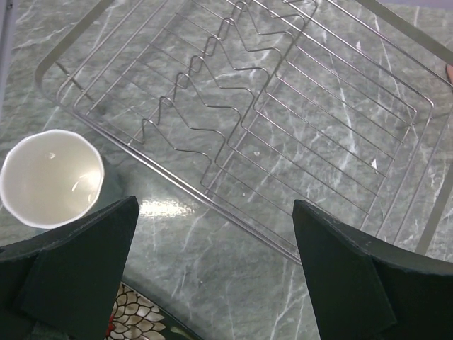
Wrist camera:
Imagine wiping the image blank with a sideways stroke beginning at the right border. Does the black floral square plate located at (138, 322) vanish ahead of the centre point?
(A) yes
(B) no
B
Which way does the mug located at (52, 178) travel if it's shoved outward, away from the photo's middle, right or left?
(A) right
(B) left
B
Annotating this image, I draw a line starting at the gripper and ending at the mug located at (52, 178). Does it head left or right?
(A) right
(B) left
B
